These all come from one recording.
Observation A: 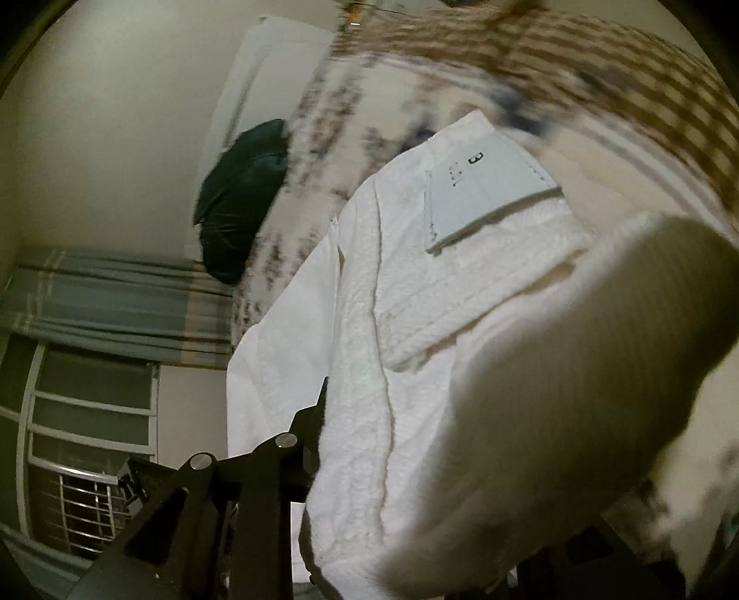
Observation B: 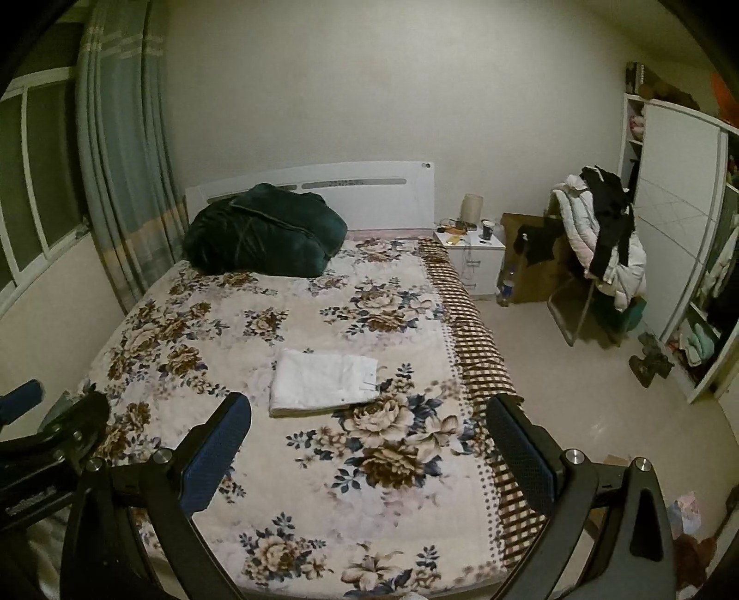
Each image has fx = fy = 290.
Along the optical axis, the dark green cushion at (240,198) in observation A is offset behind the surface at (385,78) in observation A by 0.62 m.
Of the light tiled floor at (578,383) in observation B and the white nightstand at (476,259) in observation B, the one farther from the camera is the white nightstand.
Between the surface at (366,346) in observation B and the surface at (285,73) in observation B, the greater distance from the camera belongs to the surface at (285,73) in observation B.
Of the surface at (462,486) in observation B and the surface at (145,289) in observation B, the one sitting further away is the surface at (145,289) in observation B.
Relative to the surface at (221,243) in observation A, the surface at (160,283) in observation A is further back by 0.42 m.
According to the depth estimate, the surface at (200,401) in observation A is 1.36 m from the camera.
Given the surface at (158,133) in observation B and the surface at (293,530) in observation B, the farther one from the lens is the surface at (158,133) in observation B.
